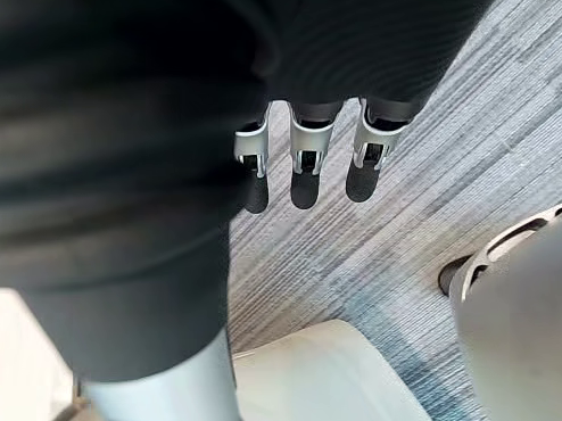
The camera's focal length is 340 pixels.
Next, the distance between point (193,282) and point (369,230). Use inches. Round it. 20 in
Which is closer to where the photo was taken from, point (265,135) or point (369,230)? point (265,135)
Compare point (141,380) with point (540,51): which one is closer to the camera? point (141,380)
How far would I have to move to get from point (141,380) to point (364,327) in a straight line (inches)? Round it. 21 in
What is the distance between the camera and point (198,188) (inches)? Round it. 2 in
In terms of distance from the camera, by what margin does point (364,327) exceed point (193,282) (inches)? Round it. 19 in
